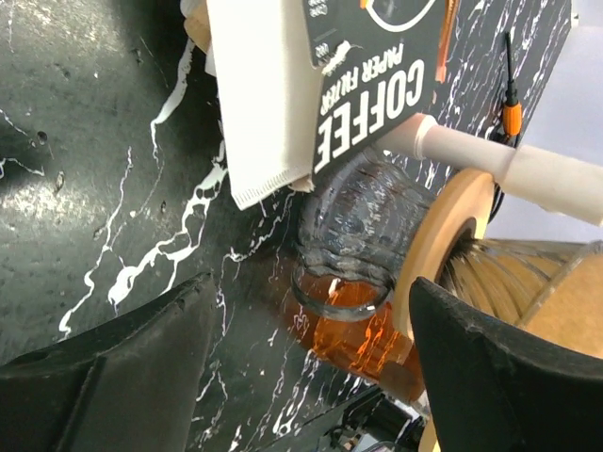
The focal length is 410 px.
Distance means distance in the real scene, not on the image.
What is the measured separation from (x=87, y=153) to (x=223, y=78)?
0.064 metres

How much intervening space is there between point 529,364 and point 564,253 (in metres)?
0.170

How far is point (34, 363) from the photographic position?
0.068 metres

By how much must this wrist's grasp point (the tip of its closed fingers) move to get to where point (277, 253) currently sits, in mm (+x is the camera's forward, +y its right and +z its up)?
(150, -21, -1)

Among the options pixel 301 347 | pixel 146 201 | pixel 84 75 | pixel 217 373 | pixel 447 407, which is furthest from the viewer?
pixel 301 347

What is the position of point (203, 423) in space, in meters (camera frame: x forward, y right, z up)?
(0.308, -0.074, -0.150)

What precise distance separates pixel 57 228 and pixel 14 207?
18mm

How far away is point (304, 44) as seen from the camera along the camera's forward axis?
16.4cm

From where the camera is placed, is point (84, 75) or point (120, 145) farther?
point (120, 145)

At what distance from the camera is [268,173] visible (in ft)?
0.653

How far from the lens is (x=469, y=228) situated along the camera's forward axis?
0.264m

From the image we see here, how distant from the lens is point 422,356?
4.85 inches

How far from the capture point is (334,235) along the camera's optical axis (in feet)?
0.879

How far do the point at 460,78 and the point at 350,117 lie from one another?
0.945 feet

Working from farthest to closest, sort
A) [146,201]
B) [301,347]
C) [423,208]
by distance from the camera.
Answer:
[301,347], [423,208], [146,201]

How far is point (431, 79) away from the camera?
0.264m

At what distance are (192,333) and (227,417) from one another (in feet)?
0.807

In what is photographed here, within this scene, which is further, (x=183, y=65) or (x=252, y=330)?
(x=252, y=330)

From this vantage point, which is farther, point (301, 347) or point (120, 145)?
point (301, 347)

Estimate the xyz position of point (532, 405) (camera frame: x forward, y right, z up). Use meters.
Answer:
(0.061, 0.036, -0.028)

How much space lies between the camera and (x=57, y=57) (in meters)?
0.149

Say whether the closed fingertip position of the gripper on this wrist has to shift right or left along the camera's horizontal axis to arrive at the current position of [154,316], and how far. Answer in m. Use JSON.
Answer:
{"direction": "left", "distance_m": 0.039}

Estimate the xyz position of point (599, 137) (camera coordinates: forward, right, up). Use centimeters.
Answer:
(74.3, 56.5, 16.7)

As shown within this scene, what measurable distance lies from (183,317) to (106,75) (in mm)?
109

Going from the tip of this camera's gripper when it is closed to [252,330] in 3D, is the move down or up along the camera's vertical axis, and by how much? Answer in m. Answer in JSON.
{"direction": "down", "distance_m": 0.060}

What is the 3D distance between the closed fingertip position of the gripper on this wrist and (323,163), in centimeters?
8.0

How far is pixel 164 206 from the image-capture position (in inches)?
8.21
